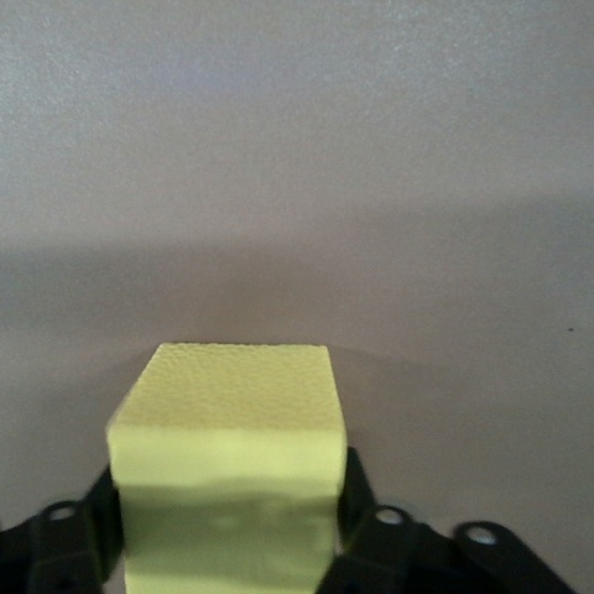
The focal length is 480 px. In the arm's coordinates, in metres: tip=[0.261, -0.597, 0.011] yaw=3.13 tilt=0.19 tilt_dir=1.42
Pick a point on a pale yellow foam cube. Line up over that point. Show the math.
Pale yellow foam cube: at (229, 477)
Spot straight below the gripper: (238, 483)
Error right in the picture ~ 0.002 m
Error up in the picture ~ 0.027 m
Picture right, in the arm's axes = (cos(yaw), sin(yaw)) = (cos(3.13), sin(3.13)) = (-1.000, 0.012)
Picture up, in the arm's axes = (-sin(yaw), cos(yaw)) = (-0.012, -1.000)
Move = error right * picture right + error up * picture up = 0.002 * (-1.000, 0.012) + 0.027 * (-0.012, -1.000) = (-0.002, -0.027) m
Goal = tip + move = (0.261, -0.597) + (-0.002, -0.027) = (0.259, -0.624) m
Length of the move = sqrt((-0.002)**2 + (-0.027)**2) = 0.027 m
Lined up before moving (within 0.02 m)? 0.027 >= 0.02, so no
